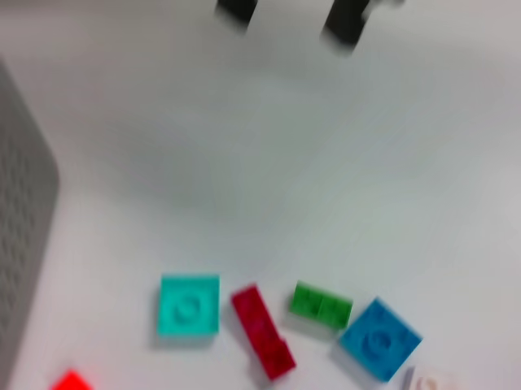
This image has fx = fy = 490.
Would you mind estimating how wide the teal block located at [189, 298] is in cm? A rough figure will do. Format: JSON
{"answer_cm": 3}
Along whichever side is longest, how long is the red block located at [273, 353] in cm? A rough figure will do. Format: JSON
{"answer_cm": 5}
